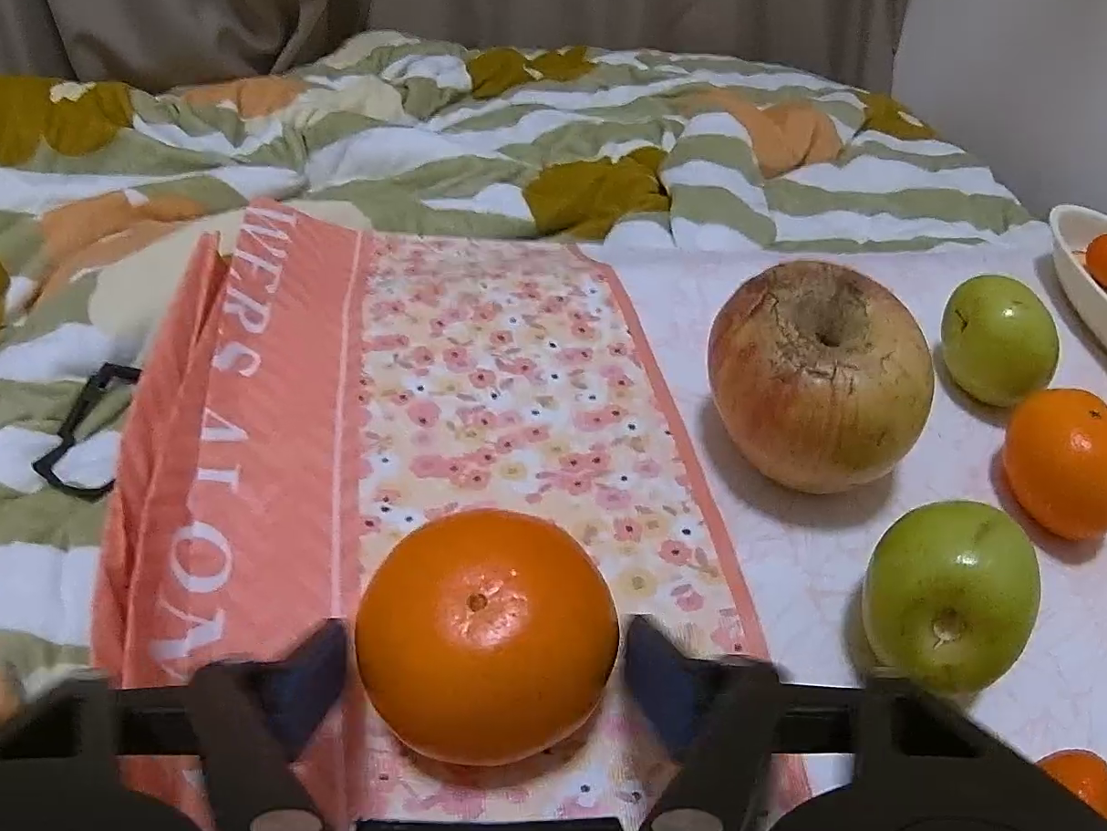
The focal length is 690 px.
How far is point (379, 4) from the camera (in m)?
1.039
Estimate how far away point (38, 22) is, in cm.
84.1
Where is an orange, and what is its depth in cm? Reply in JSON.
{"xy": [484, 625], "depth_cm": 12.7}
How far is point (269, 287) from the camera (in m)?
0.284
